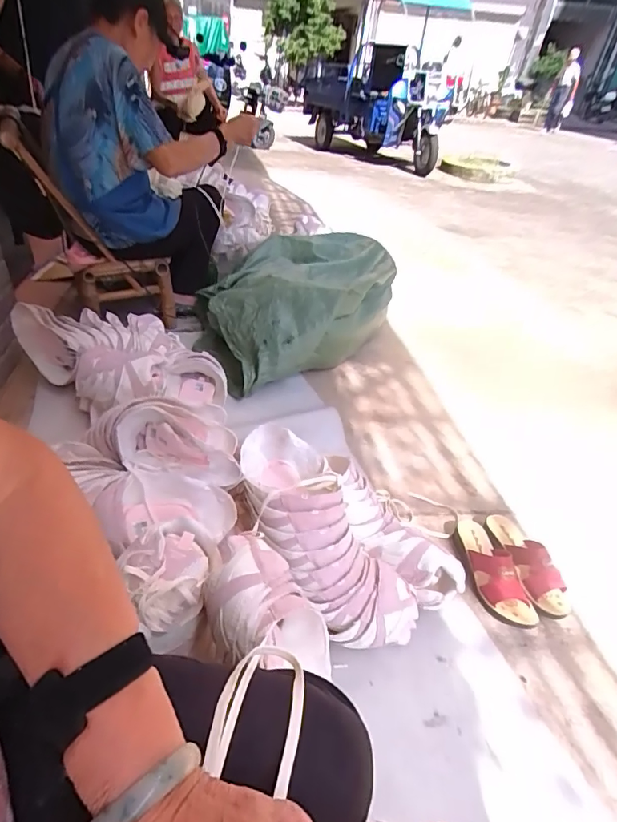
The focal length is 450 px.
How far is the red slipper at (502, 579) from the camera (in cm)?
89.3
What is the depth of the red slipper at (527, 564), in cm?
91.6
